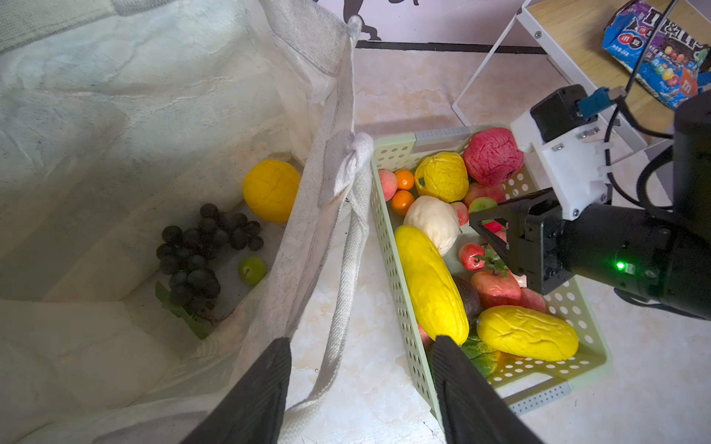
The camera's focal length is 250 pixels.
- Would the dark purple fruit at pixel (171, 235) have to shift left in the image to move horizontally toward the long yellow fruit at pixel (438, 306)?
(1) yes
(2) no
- 2
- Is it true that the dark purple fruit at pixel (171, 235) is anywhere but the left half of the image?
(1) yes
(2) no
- 2
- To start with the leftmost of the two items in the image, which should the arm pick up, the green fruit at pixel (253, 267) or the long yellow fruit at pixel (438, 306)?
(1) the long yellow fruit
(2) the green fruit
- 2
